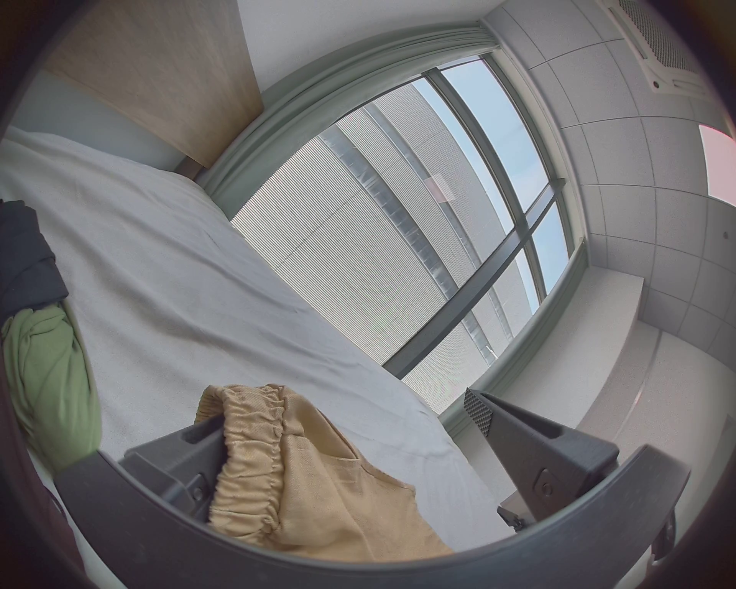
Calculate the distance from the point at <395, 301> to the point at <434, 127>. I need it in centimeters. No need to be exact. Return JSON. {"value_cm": 123}
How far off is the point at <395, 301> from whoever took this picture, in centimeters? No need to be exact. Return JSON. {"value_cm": 130}
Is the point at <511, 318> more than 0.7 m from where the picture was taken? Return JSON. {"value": true}
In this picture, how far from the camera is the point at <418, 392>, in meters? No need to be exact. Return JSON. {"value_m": 1.43}
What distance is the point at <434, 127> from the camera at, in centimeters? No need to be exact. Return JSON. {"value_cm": 106}
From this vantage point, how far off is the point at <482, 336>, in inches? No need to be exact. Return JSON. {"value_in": 59}
